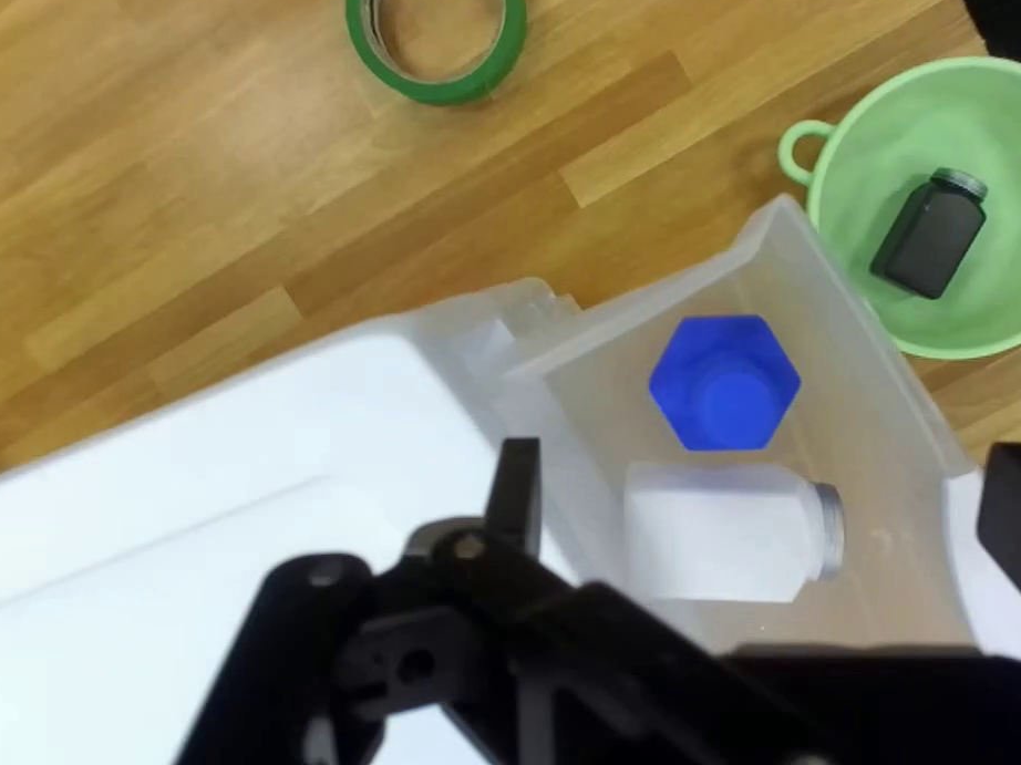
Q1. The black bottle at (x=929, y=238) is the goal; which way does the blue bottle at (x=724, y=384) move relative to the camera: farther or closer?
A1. farther

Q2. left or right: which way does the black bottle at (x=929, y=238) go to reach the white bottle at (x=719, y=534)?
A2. left

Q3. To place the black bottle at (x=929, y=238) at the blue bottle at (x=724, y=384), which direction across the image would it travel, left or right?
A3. left

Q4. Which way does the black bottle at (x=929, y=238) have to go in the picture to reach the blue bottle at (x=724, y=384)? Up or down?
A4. down

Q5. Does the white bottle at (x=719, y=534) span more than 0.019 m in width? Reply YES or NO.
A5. YES.

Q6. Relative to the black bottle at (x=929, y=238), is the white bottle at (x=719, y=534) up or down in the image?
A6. down

